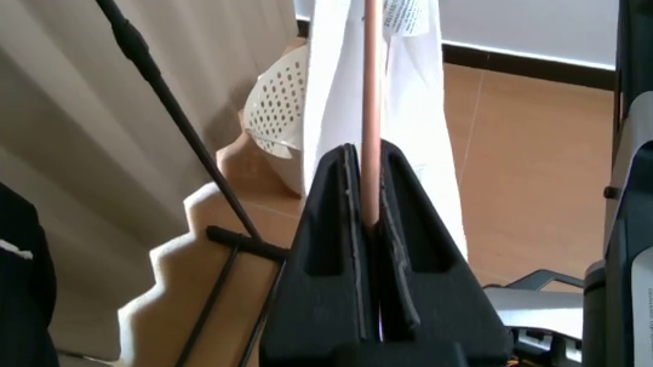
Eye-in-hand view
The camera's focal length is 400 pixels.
Question: Find the depth of point (245, 281).
A) 1920 millimeters
B) 1162 millimeters
Answer: B) 1162 millimeters

Question: How much larger is the depth of point (594, 58) than that of point (22, 115)?
A) 582 millimeters
B) 1001 millimeters
Answer: A) 582 millimeters

Question: Taking depth into account, what's the distance between point (594, 58) and point (245, 281)?
A) 728 millimeters
B) 398 millimeters
C) 1331 millimeters
D) 218 millimeters
Answer: C) 1331 millimeters

Question: Compared with point (613, 285), is point (511, 276) closer to the camera?
A) No
B) Yes
Answer: A) No

Question: I'd like to know which is nearer the camera: point (557, 58) or point (172, 133).
A) point (172, 133)
B) point (557, 58)
Answer: A) point (172, 133)

